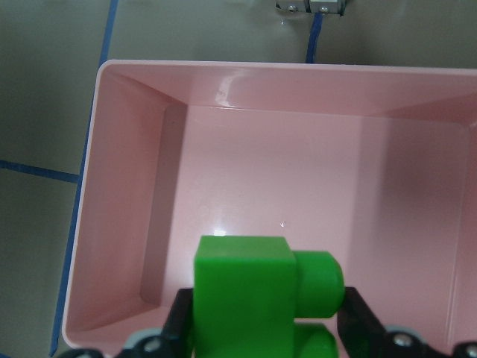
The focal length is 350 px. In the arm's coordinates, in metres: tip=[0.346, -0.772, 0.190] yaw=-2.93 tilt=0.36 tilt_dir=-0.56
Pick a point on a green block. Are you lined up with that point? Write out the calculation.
Green block: pixel (246, 275)
Going straight down, the gripper lands at: (265, 303)
Gap right in the picture: about 0.000 m
Gap up in the picture: about 0.017 m
Picture right, in the arm's axes = (cos(yaw), sin(yaw)) = (cos(-2.93), sin(-2.93)) = (-0.978, -0.210)
Picture up, in the arm's axes = (-sin(yaw), cos(yaw)) = (0.210, -0.978)
Move = gap right * picture right + gap up * picture up = 0.000 * (-0.978, -0.210) + 0.017 * (0.210, -0.978) = (0.004, -0.017) m
Goal = tip + move = (0.346, -0.772) + (0.004, -0.017) = (0.350, -0.789) m
Length of the move = sqrt(0.004^2 + (-0.017)^2) = 0.017 m
Lined up (within 0.02 m)? 0.017 < 0.02, so yes
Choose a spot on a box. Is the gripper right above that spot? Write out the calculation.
Box: pixel (346, 160)
Going straight down, the gripper lands at: (265, 303)
Gap right in the picture: about 0.046 m
Gap up in the picture: about 0.096 m
Picture right, in the arm's axes = (cos(yaw), sin(yaw)) = (cos(-2.93), sin(-2.93)) = (-0.978, -0.210)
Picture up, in the arm's axes = (-sin(yaw), cos(yaw)) = (0.210, -0.978)
Move = gap right * picture right + gap up * picture up = 0.046 * (-0.978, -0.210) + 0.096 * (0.210, -0.978) = (-0.025, -0.104) m
Goal = tip + move = (0.346, -0.772) + (-0.025, -0.104) = (0.321, -0.876) m
Length of the move = sqrt((-0.025)^2 + (-0.104)^2) = 0.107 m
Lined up (within 0.02 m)? 0.107 >= 0.02, so no
